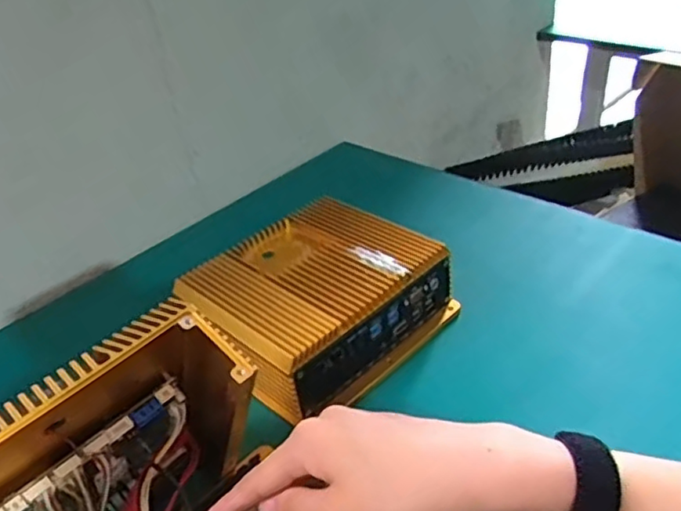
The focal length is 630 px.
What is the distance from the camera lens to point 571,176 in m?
1.027

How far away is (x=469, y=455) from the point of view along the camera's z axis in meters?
0.281

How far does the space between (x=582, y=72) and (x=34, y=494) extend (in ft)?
3.896

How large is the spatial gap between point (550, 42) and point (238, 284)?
947 mm

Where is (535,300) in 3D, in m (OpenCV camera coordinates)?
(0.215, 0.050, 0.684)

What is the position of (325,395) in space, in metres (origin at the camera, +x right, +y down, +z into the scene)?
(-0.011, 0.106, 0.476)

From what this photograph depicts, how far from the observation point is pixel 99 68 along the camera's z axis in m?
0.617

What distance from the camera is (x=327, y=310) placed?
49.0 centimetres

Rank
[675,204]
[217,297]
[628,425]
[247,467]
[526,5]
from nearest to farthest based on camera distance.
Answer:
[247,467]
[217,297]
[628,425]
[675,204]
[526,5]

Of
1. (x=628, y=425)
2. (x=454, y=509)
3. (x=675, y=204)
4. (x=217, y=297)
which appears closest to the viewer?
(x=454, y=509)

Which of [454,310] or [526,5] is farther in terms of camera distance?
[526,5]

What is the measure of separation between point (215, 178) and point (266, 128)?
94 millimetres

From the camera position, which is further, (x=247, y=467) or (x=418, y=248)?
(x=418, y=248)

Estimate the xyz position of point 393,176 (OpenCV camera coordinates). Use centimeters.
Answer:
(6.5, -9.7, 77.1)

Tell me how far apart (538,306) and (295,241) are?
0.288 metres

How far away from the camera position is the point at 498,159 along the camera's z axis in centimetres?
101.9

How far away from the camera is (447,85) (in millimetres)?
1029

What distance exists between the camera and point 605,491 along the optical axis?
0.899 ft

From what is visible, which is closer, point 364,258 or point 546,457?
point 546,457

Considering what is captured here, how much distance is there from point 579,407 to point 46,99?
0.627 meters

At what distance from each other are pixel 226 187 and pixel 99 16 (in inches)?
9.12

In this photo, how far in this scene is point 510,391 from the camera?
0.714 metres

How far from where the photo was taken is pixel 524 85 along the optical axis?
1.205 meters
